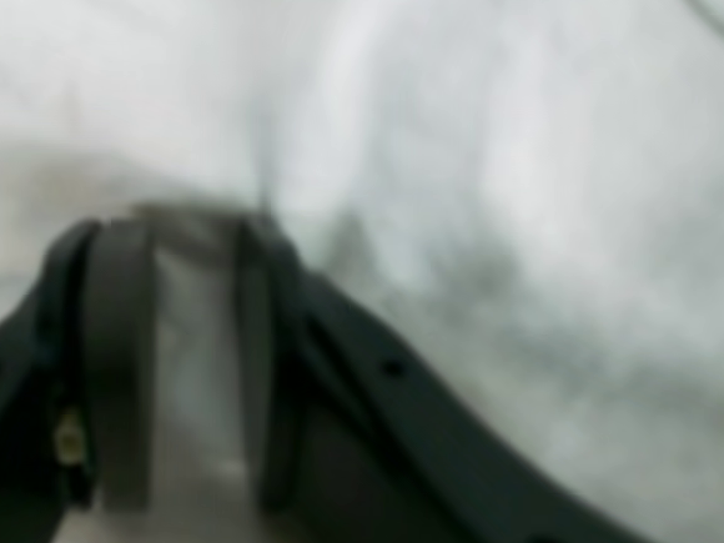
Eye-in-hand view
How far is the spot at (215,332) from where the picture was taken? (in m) Approx. 0.106 m
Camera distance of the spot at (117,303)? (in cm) Approx. 8.4 cm
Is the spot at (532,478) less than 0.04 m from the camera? No
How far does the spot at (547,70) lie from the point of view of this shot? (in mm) Approx. 108 mm
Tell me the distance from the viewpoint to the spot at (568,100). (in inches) Approx. 4.3 in
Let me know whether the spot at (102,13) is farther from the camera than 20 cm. No
